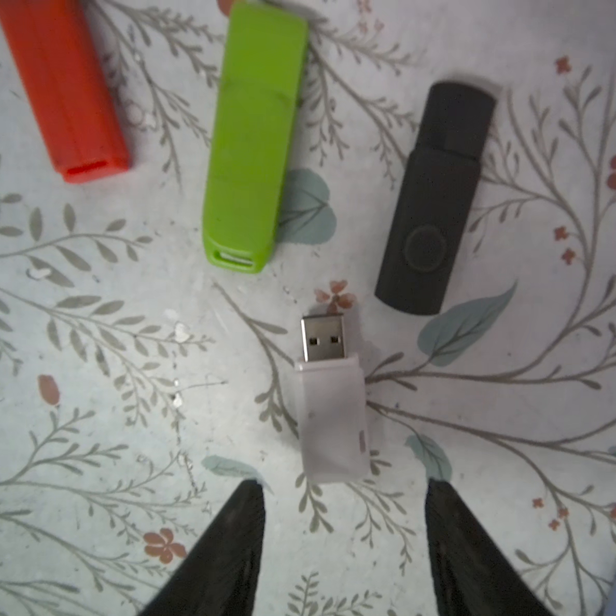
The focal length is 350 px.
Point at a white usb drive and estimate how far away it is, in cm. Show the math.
Position in the image: (329, 396)
Opposite edges: (323, 315), (337, 482)
Size in the image = √((337 - 323)² + (482 - 315)²) = 168 px
True size ≈ 4.9 cm
Distance = focal length × true size / size in the image = 350 × 4.9 / 168 = 10.2 cm
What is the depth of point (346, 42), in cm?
8.9
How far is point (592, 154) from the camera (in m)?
0.095
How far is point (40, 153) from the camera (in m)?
0.094
